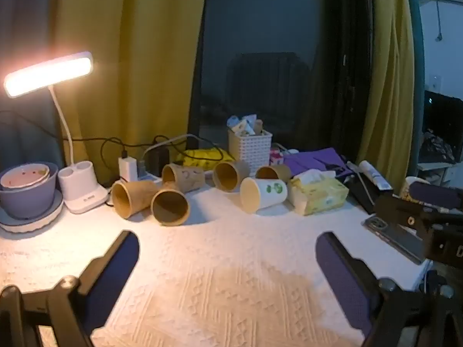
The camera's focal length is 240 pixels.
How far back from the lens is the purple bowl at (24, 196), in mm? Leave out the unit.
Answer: 320
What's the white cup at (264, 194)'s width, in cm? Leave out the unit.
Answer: 6.0
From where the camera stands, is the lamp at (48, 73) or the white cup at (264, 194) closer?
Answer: lamp
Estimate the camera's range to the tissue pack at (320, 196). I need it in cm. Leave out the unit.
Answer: 47.0
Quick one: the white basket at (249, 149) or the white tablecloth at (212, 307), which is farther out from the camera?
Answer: white basket
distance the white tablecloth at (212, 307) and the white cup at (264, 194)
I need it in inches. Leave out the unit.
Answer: 9.9
